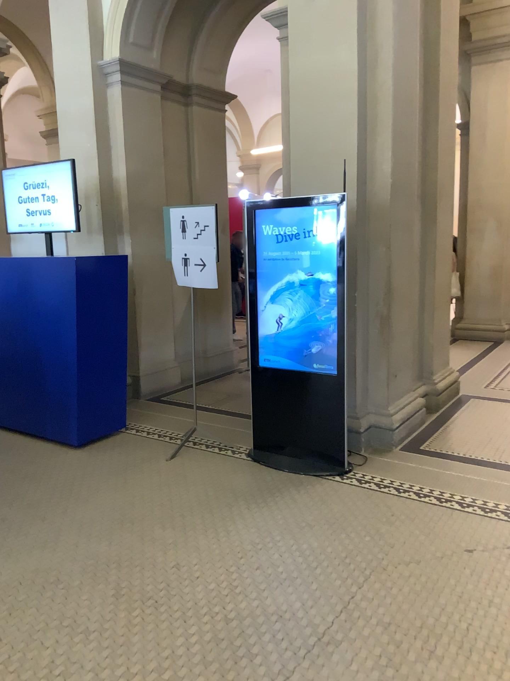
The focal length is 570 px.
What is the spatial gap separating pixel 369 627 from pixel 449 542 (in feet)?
2.68

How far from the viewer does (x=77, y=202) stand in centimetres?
449

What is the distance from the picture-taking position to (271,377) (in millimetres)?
4070

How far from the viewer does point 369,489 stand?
11.5 feet

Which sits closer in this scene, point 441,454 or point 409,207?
point 441,454

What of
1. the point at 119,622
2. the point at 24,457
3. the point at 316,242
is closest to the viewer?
the point at 119,622

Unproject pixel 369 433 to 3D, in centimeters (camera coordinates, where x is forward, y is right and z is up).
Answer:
(420, 84, -71)

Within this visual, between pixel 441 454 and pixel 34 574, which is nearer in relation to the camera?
pixel 34 574

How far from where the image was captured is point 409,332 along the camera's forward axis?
469 cm

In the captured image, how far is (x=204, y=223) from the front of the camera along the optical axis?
160 inches

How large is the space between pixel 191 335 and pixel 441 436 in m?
2.07

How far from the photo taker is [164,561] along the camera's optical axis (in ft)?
9.09

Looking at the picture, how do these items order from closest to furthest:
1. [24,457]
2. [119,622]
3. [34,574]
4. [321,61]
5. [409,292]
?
[119,622] → [34,574] → [321,61] → [24,457] → [409,292]

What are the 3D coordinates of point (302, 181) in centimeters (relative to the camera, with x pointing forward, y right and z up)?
(418, 35, 116)

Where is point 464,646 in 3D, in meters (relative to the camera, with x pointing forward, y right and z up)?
(2.15, 0.79, -1.17)

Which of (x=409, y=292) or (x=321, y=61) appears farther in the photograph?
(x=409, y=292)

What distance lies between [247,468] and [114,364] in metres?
1.41

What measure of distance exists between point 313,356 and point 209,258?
3.45ft

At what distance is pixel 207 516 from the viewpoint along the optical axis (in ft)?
10.6

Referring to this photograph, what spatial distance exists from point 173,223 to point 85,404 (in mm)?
1552

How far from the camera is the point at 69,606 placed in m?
2.44

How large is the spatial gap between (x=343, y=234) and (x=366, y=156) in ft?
2.38

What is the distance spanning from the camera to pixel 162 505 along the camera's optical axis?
3365 mm
